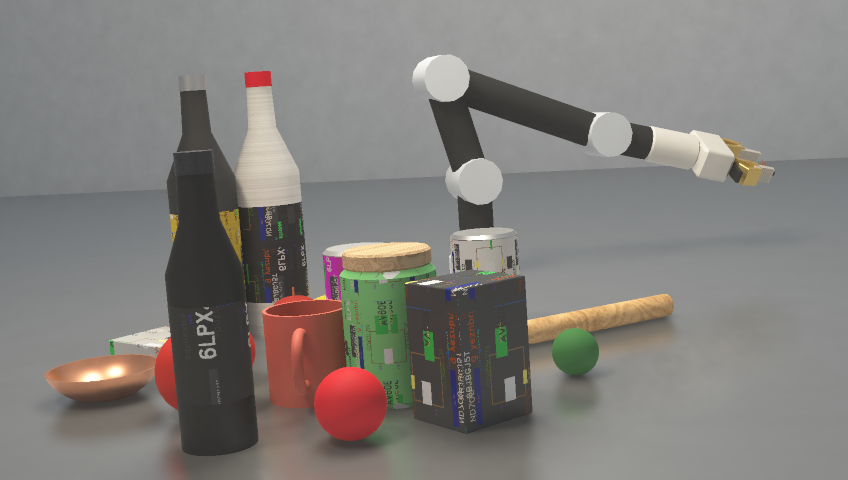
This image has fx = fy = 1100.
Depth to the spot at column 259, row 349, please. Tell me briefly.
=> 3.9 ft.
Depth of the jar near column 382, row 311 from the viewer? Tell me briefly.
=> 3.0 ft, roughly.
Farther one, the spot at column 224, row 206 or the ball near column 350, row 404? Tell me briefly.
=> The spot at column 224, row 206, by depth.
